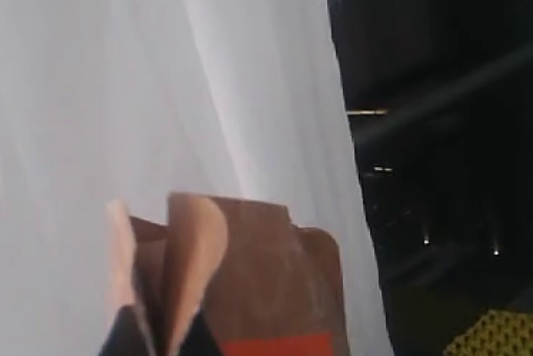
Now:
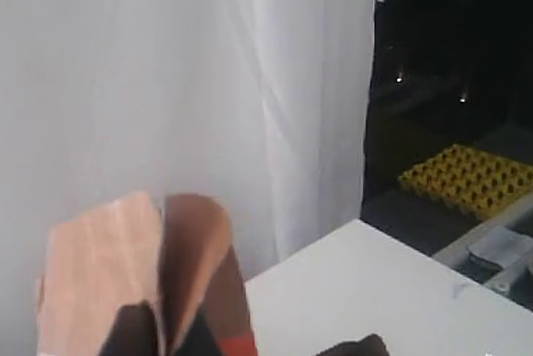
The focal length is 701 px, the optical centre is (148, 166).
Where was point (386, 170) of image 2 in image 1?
[429, 348]
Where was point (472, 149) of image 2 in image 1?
[509, 312]
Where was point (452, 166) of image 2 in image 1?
[493, 333]
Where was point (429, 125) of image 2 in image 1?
[459, 293]
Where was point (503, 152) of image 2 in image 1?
out of view
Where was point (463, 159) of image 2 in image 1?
[503, 324]
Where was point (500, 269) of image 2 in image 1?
out of view
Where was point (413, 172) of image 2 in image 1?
[456, 345]
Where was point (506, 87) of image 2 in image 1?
[524, 245]
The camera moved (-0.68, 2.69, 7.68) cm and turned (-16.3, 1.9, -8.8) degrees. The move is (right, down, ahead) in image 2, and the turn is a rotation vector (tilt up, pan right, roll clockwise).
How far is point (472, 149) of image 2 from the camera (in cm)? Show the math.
Same point in image 1: (509, 312)
Lens distortion: small
Corrected for the turn = (509, 312) rotated by (16.3, -1.9, 8.8) degrees = (460, 160)
Disparity in x = 460 - 472 = -12 px
Pixels from centre = 460 - 148 = 312 px
Depth = (focal length * move right - pixels from centre * move ahead) / disparity = (701 * (-0.68) - 312 * 7.68) / (-12) = (-476.68 - 2396.16) / (-12) = -2872.84 / (-12) = 239.4 cm
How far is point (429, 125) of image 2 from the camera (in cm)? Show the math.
Same point in image 1: (459, 293)
Lens distortion: small
Corrected for the turn = (459, 293) rotated by (16.3, -1.9, 8.8) degrees = (419, 135)
Disparity in x = 419 - 429 = -10 px
Pixels from centre = 419 - 148 = 271 px
Depth = (focal length * move right - pixels from centre * move ahead) / disparity = (701 * (-0.68) - 271 * 7.68) / (-10) = (-476.68 - 2081.28) / (-10) = -2557.96 / (-10) = 255.8 cm
